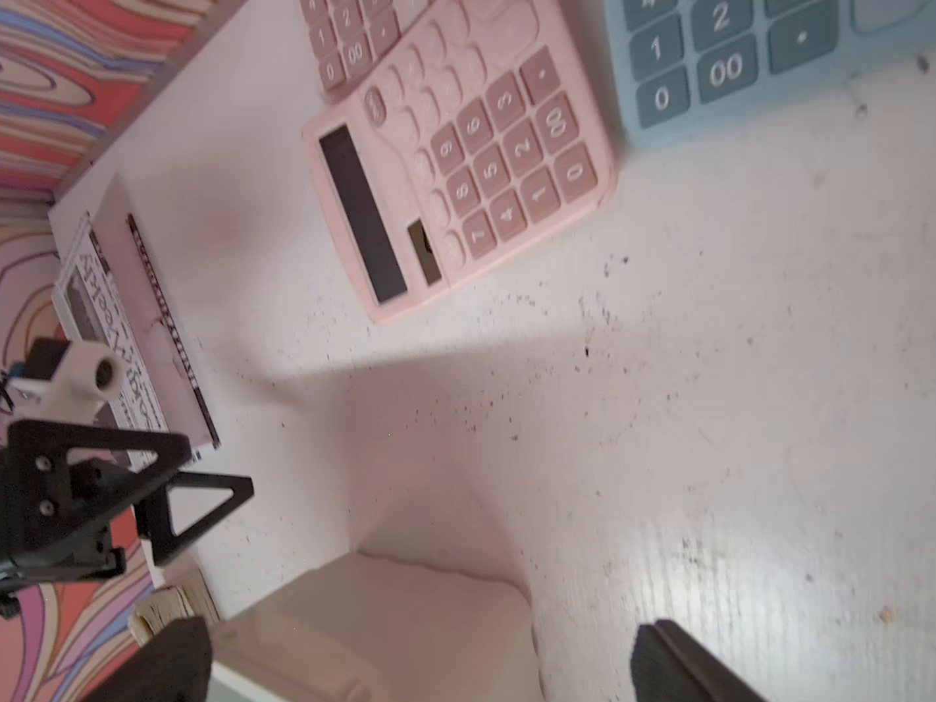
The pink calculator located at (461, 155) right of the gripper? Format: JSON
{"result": true}

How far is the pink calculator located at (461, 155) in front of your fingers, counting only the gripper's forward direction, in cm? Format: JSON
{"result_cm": 19.0}

